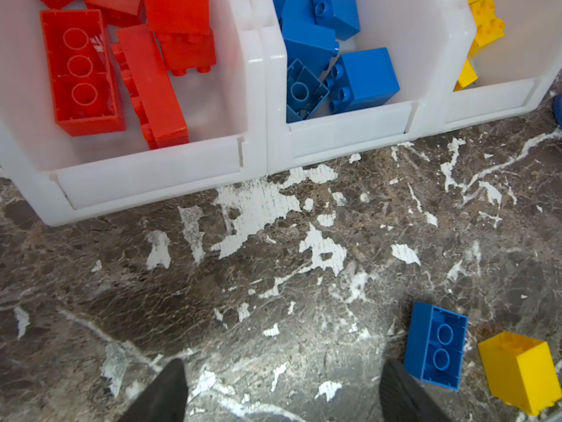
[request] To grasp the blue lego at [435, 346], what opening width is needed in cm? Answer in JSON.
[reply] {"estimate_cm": 3.9}
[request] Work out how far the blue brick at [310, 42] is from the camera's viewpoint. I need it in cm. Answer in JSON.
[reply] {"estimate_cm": 19.3}
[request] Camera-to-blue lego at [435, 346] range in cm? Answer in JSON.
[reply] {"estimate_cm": 20.9}
